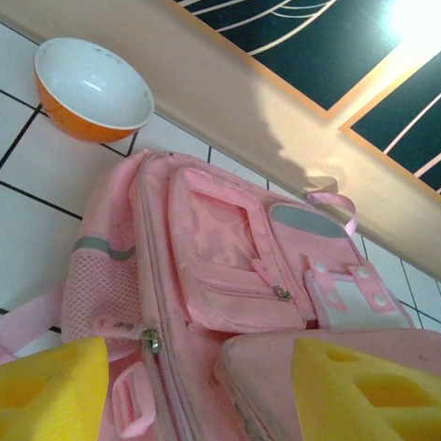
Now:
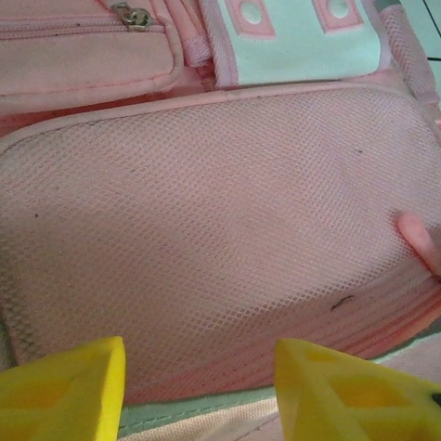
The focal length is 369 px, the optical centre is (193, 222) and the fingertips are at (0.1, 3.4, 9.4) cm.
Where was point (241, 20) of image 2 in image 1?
[328, 300]
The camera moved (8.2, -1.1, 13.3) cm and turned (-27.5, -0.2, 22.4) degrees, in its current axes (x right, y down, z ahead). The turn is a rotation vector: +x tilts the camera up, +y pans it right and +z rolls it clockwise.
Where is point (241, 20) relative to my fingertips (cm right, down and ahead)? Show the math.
Match in image 1: (328, 300)
Lens distortion: small
With the camera's turn undone = (328, 300) rotated by (27.5, 0.2, -22.4) degrees = (321, 62)
Disparity in x = 321 - 241 = 80 px
Pixels from centre = 321 - 193 = 128 px
Depth = (focal length * move right - pixels from centre * move ahead) / disparity = (369 * 8.2 - 128 * 13.3) / 80 = (3025.8 - 1702.4) / 80 = 1323.4 / 80 = 16.5 cm
Right of the camera = (x - centre x) * depth / focal length = (241 - 193) * 16.5 / 369 = 2.1 cm
Down from the camera = (y - centre y) * depth / focal length = (20 - 222) * 16.5 / 369 = -9.0 cm
From the fingertips = (right, down, depth) - fingertips = (2.1, -9.0, 16.5) - (0.1, 3.4, 9.4) = (2.0, -12.4, 7.1) cm
Between the fingers? no
